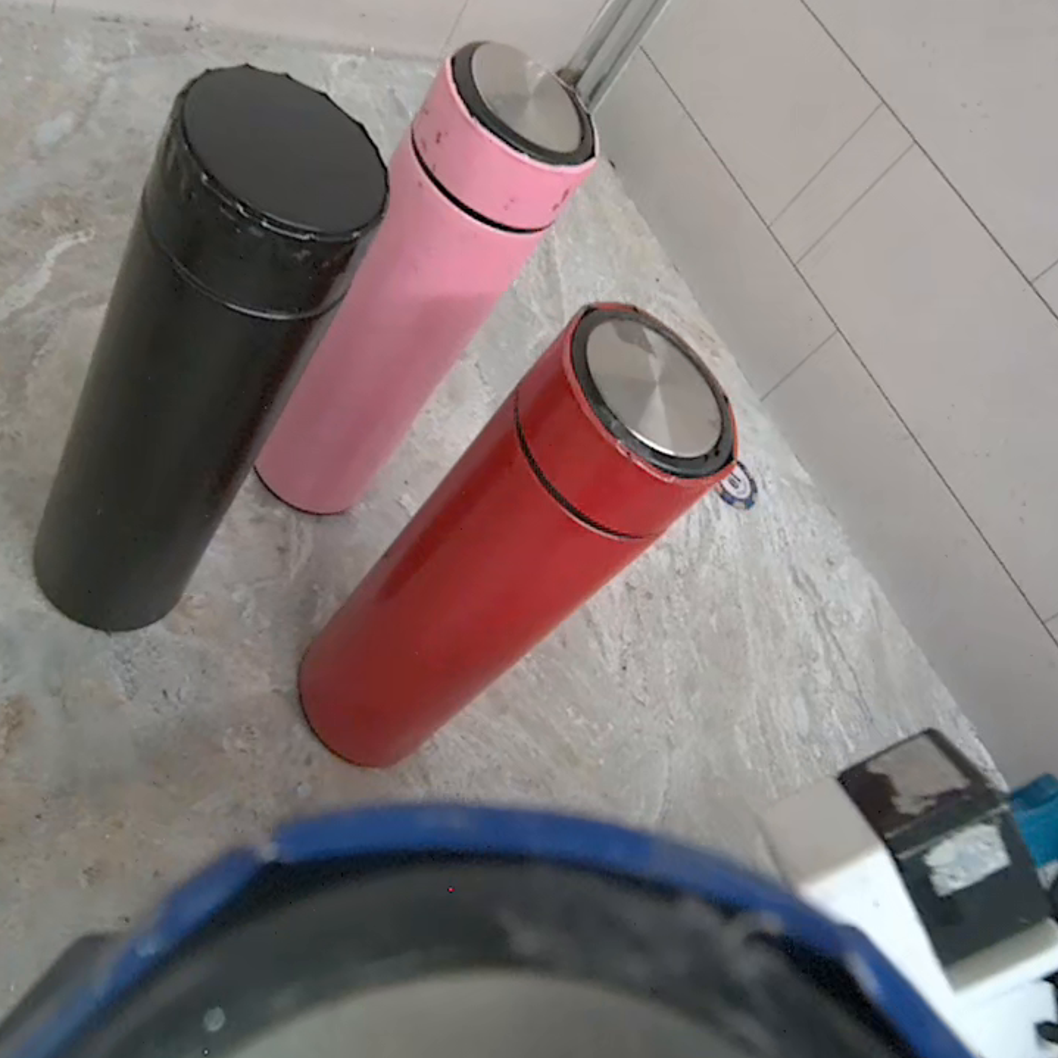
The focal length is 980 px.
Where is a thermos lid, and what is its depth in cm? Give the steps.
Pixel: (267, 193)
Endpoints: (211, 294), (313, 88)
Size in pixels = √((313 - 211)² + (294 - 88)²) = 230 px
True size ≈ 6.4 cm
Depth = focal length · true size / size in pixels = 980 · 6.4 / 230 = 27.3 cm
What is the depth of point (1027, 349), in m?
0.639
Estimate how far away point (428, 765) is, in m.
0.436
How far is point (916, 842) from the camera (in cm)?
19.8
